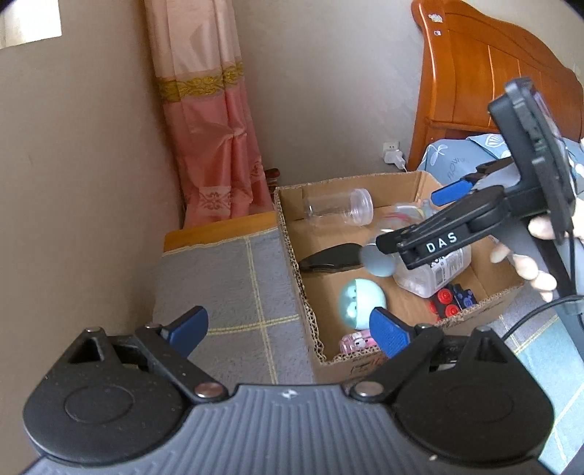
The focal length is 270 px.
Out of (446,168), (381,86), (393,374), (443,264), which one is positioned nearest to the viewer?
(393,374)

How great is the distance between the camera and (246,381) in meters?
0.245

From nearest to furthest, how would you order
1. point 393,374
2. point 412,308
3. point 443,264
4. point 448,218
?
point 393,374, point 448,218, point 443,264, point 412,308

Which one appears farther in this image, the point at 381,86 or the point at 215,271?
the point at 381,86

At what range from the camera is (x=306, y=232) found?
1.227ft

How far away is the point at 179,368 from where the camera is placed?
2.66 inches

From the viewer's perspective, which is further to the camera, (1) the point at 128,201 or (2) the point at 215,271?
(1) the point at 128,201

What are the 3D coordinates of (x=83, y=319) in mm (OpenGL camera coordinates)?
(-217, -78, -218)

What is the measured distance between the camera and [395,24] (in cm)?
71.0

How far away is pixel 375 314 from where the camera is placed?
12.7cm

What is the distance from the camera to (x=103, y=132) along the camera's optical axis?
0.996 feet

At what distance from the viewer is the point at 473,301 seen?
0.247 meters

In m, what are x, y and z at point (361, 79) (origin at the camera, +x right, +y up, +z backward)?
(0.270, 0.628, -0.868)

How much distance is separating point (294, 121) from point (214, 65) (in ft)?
1.652

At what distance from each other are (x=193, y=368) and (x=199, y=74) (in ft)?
1.993

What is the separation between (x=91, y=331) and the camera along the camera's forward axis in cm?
7.8

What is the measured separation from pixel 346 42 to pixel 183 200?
0.785 meters

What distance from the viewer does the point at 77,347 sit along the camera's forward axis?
6.9cm

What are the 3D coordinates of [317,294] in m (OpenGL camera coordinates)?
(0.030, -0.054, -0.298)

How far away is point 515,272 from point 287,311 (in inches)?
10.67

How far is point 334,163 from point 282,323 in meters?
0.946

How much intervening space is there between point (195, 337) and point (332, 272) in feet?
0.738

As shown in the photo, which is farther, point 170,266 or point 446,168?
point 446,168
